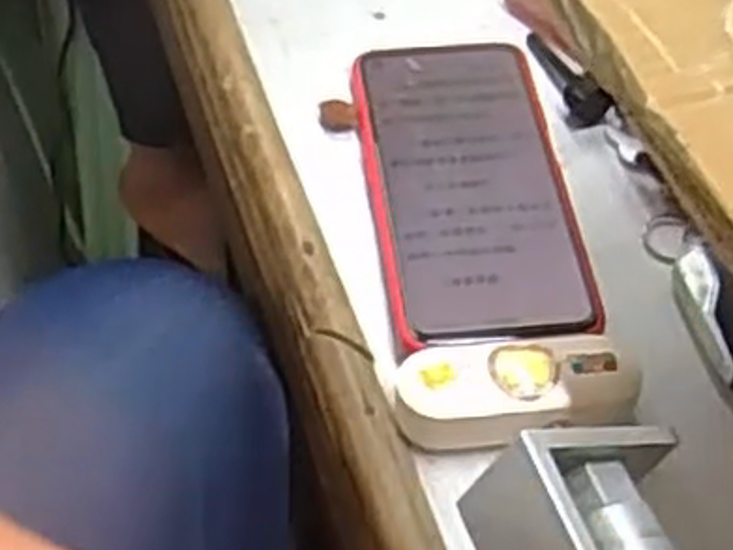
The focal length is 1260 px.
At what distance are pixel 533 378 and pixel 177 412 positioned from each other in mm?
133

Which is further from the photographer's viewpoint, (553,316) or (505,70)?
(505,70)

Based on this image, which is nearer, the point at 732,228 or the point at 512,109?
the point at 732,228

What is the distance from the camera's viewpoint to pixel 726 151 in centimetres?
34.8

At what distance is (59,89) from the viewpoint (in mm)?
1170

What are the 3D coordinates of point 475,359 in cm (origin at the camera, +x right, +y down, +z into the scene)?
(3.8, 2.9, 43.9)

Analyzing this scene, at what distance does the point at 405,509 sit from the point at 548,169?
16.0 centimetres

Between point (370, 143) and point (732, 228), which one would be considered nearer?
point (732, 228)

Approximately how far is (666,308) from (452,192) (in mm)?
96

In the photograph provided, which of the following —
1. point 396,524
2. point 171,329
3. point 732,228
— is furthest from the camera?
point 171,329

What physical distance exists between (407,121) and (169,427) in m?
0.162

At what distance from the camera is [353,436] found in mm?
441

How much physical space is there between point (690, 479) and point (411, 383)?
11.3 cm

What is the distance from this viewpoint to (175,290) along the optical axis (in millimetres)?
502

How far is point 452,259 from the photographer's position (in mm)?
478

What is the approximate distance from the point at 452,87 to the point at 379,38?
5.2cm

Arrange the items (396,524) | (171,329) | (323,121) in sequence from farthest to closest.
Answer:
(323,121)
(171,329)
(396,524)

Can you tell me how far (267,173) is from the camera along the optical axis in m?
0.504

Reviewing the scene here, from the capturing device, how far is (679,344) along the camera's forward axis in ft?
1.586

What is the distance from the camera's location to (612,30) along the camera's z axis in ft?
1.220

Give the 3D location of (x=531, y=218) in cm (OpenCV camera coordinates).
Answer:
(6.4, -2.2, 48.9)

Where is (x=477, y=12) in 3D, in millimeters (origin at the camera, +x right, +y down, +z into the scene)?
(51, -121, 578)

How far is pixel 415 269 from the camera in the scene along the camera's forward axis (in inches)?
18.83
